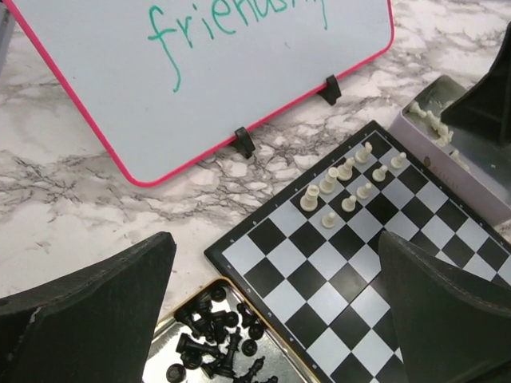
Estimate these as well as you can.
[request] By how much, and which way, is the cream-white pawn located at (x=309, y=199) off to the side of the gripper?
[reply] About 2.7 centimetres right, I think.
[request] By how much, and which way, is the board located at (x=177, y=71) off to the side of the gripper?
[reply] About 10.9 centimetres left, I think.
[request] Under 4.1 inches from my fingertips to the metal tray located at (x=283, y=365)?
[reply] No.
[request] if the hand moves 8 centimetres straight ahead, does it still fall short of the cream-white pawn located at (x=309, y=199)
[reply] Yes.
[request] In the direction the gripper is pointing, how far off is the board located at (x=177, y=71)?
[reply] Looks like 24.5 centimetres.
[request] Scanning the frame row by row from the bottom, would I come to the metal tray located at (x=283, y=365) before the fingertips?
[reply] Yes.
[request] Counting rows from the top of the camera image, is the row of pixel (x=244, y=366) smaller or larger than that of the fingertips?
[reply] The row number is larger for pixel (x=244, y=366).
